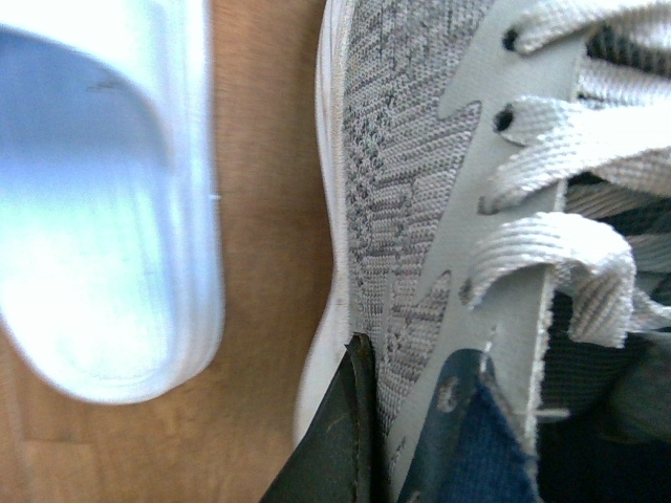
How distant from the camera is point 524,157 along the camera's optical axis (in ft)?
0.199

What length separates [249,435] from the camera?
201 millimetres

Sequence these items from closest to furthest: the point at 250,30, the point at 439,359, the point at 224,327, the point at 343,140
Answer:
the point at 439,359 < the point at 343,140 < the point at 250,30 < the point at 224,327

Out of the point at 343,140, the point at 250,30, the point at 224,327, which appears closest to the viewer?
the point at 343,140

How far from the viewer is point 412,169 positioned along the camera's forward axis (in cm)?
7.6

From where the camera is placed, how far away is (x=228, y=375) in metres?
0.189

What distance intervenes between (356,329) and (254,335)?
0.312 ft

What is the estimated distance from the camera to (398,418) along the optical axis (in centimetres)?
7.2

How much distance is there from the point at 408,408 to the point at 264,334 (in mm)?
120

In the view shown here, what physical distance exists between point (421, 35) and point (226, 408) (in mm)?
177

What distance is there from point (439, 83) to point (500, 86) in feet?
0.037

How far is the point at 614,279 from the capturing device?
0.207ft

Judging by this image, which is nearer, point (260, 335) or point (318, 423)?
point (318, 423)

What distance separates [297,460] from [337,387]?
0.048 feet

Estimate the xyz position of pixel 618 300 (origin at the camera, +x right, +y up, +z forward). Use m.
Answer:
(0.044, -0.007, 0.065)

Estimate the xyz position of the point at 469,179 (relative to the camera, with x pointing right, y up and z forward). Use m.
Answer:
(0.021, 0.012, 0.066)

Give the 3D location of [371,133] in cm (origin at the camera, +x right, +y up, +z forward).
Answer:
(0.8, 2.6, 8.8)

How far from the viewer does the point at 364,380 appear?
0.252 ft

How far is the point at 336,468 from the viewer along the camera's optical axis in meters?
0.064

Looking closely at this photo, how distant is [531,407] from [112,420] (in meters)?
0.199

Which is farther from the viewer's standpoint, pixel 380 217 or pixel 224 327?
pixel 224 327

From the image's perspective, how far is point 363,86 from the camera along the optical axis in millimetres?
91

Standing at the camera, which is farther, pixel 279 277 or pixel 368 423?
pixel 279 277
